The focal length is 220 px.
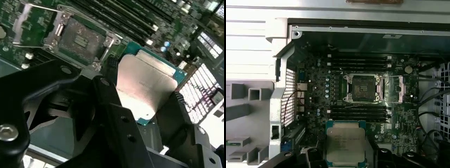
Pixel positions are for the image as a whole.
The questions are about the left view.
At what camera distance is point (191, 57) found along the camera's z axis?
32.8cm

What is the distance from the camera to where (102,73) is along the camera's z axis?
0.433 feet

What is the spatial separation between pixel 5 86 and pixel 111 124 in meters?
0.04

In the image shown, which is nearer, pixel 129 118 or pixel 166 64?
pixel 129 118

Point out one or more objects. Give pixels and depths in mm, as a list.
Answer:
- cpu (145, 82): 145 mm

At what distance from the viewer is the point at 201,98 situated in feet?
0.83

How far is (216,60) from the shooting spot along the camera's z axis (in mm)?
235

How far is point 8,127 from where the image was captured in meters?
0.07

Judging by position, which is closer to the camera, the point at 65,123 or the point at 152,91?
the point at 152,91

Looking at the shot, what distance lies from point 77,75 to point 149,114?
2.82 inches

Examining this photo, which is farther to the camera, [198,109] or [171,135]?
[198,109]

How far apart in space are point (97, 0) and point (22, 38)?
132 millimetres

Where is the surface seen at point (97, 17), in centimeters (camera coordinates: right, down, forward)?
(-2.0, -9.6, 32.2)

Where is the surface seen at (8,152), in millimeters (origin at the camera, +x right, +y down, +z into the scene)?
(-28, 19, 59)

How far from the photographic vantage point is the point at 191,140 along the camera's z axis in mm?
105

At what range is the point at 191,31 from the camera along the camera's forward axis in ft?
1.05

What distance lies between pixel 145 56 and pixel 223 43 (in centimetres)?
14.5

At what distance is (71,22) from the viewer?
1.072ft
